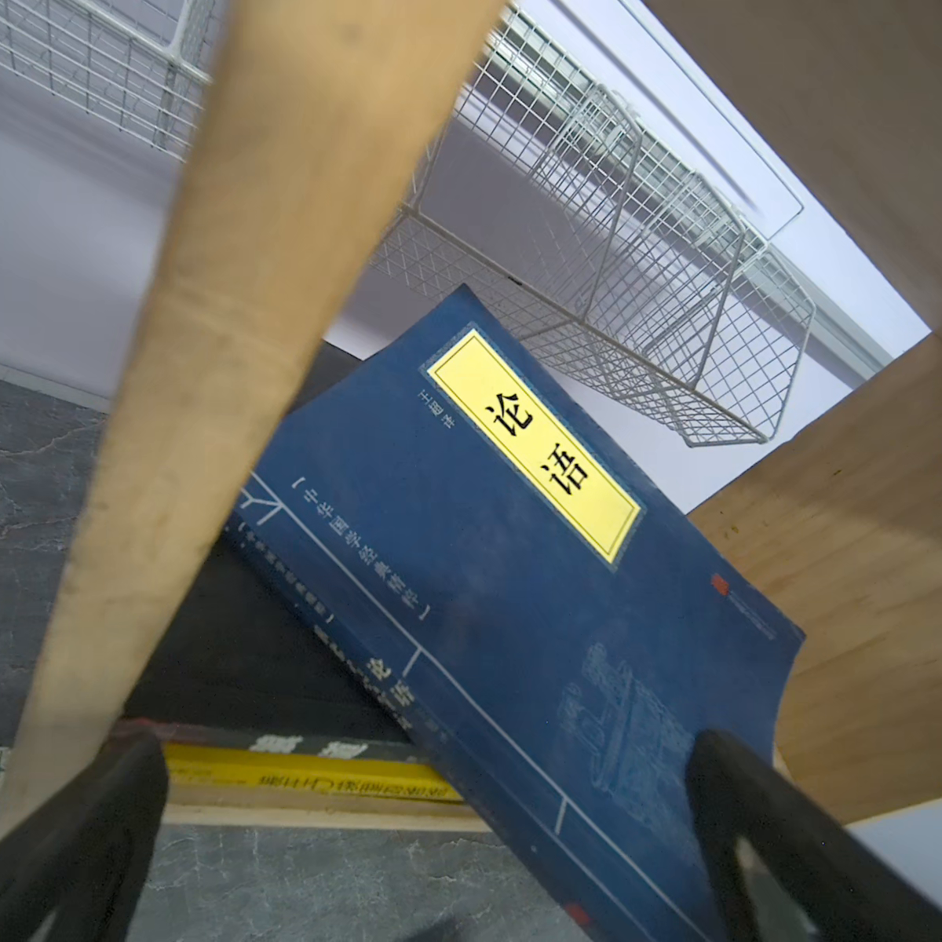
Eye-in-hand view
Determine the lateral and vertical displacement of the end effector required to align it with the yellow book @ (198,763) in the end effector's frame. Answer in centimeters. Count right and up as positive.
[-5, -3]
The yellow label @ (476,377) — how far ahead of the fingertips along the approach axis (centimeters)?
13
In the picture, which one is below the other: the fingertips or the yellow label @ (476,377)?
the fingertips
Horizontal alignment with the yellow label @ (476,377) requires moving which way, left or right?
right
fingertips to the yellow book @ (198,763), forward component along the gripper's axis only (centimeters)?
2
